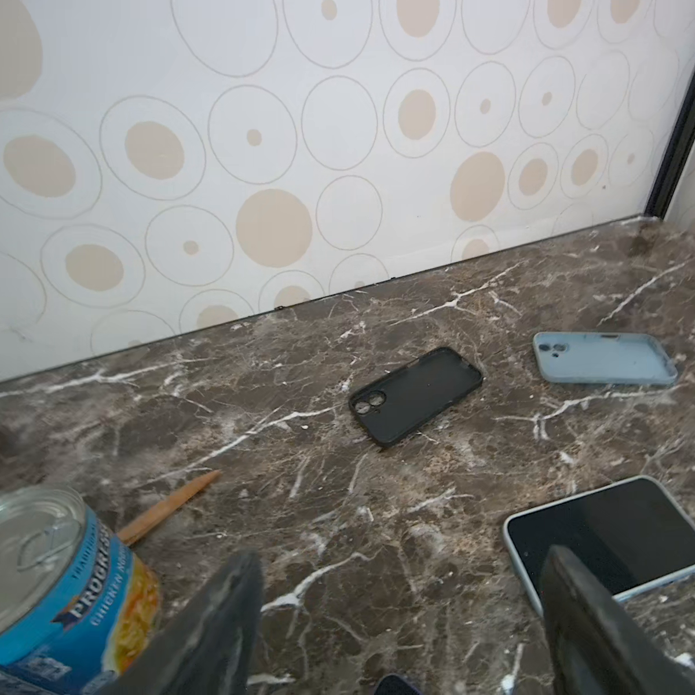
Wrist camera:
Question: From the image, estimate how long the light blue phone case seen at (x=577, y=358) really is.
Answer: Approximately 15.6 centimeters

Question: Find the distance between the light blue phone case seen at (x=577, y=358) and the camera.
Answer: Approximately 47.0 centimeters

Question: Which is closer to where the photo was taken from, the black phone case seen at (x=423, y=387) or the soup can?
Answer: The soup can

